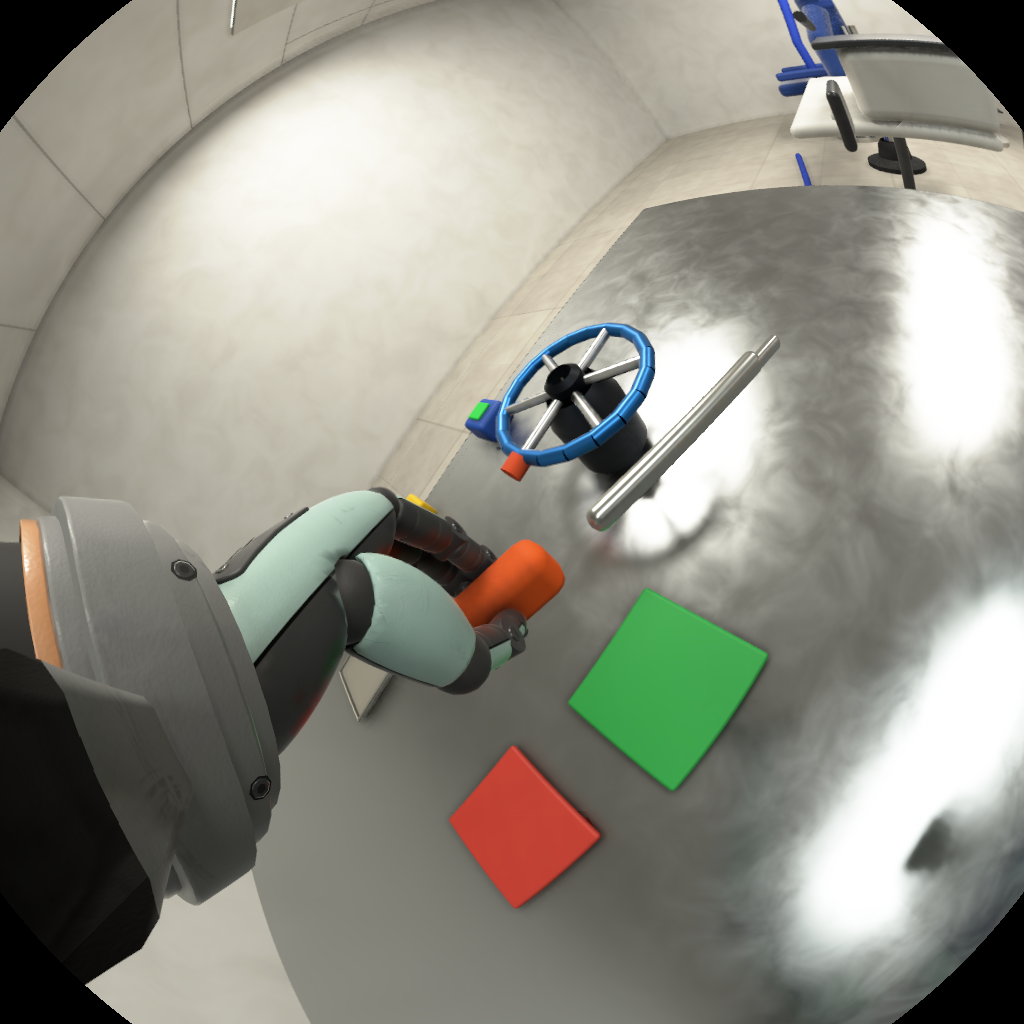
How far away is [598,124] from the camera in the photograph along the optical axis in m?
3.034

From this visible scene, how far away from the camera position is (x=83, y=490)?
165.3cm

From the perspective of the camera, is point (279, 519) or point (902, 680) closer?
point (902, 680)

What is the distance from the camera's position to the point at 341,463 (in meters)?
2.985

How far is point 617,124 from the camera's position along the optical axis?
315.7cm

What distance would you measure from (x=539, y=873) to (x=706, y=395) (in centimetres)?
39.0

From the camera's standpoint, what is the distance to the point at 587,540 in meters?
0.404

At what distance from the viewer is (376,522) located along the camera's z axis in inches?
3.75

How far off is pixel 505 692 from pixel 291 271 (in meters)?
3.227

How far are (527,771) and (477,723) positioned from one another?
0.090 metres

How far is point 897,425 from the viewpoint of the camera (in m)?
0.217

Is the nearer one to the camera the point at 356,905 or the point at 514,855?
the point at 514,855

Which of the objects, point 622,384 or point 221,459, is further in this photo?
point 221,459

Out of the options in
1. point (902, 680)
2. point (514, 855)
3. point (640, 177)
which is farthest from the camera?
point (640, 177)

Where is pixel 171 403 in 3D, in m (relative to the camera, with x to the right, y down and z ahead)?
(-2.553, -0.813, 2.000)

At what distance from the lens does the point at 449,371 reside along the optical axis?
3276 mm

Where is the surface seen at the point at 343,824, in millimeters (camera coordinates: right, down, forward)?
(-260, 483, 414)

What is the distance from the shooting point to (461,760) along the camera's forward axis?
363mm

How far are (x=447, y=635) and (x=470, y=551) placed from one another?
7.1 centimetres

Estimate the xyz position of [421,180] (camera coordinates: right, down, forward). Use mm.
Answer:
(-800, -2932, 2442)

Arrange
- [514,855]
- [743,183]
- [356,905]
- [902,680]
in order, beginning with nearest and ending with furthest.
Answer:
[902,680], [514,855], [356,905], [743,183]

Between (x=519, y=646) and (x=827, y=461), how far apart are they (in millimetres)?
324

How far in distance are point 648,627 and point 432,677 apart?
0.267 metres
